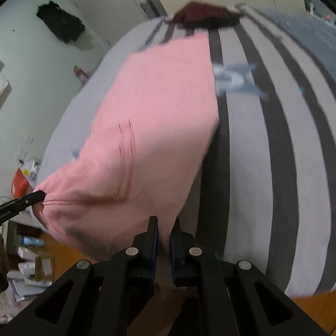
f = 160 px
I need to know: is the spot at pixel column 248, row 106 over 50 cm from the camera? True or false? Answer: False
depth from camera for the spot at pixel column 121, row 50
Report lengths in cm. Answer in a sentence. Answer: It's 62.1 cm away.
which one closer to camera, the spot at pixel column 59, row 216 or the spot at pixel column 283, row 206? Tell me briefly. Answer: Should be the spot at pixel column 283, row 206.
